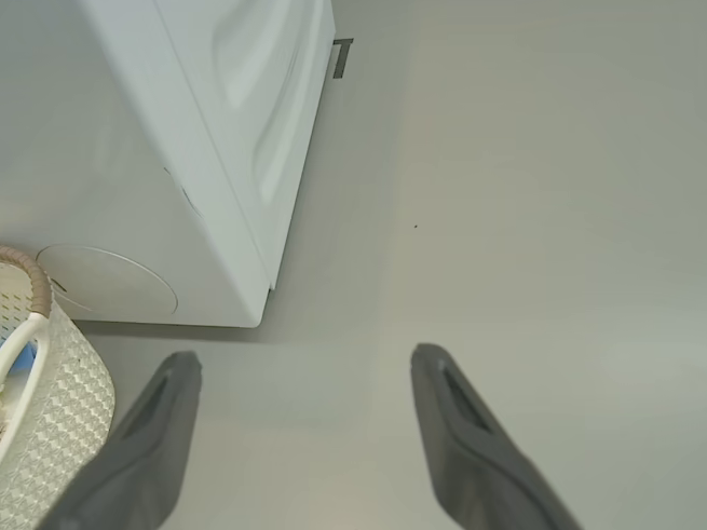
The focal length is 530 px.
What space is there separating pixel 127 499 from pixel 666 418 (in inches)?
14.77

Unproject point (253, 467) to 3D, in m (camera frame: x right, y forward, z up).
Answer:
(-0.071, 0.368, -0.145)

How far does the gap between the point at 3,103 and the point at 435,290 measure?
31.9 centimetres

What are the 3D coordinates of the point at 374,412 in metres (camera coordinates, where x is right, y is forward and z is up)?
(0.015, 0.381, -0.107)

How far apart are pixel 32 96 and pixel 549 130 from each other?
1.456 feet

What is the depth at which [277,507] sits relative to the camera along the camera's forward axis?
349 millimetres

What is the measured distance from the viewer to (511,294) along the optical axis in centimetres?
42.6

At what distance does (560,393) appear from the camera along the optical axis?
37.3cm

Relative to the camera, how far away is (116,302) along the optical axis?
15.69 inches

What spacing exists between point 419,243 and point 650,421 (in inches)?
8.43

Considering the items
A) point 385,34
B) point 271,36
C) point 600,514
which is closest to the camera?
point 600,514

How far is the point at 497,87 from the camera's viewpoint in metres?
0.575

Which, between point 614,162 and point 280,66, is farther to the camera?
point 614,162

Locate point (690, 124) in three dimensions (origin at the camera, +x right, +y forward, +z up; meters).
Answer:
(0.302, 0.507, 0.126)

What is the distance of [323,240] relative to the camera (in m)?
0.483

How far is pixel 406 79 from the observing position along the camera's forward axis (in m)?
0.604

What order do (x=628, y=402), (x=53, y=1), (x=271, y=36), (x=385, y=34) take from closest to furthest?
(x=53, y=1) < (x=628, y=402) < (x=271, y=36) < (x=385, y=34)

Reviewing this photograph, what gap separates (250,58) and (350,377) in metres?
0.240

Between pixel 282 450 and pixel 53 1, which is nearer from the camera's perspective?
pixel 53 1

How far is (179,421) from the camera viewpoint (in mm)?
86

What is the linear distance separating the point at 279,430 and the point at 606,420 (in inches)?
8.75

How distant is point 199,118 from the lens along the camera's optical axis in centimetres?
29.6

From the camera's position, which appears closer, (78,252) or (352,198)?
(78,252)
